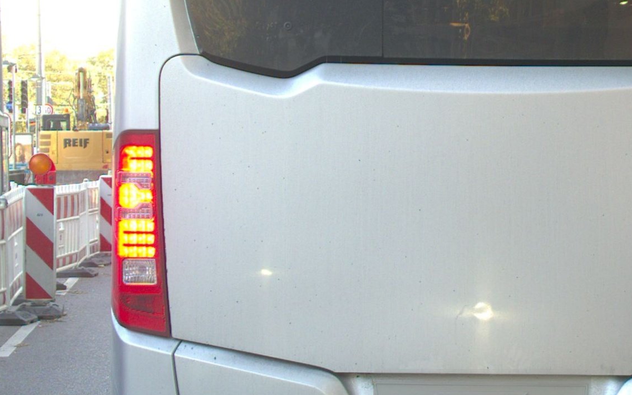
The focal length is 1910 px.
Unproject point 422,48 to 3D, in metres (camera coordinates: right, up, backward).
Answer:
(0.35, 0.48, -6.23)

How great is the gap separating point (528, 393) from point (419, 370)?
36 centimetres

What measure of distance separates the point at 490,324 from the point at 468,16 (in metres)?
1.00

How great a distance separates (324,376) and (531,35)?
130 cm

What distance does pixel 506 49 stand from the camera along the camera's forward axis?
20.5 ft

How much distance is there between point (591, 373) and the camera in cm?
625

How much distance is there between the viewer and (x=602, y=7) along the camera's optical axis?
621cm

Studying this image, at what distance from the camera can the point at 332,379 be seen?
632 centimetres

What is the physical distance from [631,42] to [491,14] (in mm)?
467

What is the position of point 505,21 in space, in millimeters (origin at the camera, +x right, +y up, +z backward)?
(619, 572, -6209)

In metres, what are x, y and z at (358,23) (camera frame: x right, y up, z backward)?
(0.14, 0.57, -6.27)

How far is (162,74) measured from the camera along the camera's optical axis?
20.6ft

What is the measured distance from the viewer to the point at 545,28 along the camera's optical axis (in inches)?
246

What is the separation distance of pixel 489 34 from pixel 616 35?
1.38 ft

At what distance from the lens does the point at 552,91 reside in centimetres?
623

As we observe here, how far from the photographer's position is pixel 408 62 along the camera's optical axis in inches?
247

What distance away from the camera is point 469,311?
6.29 metres

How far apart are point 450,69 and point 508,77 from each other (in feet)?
0.67
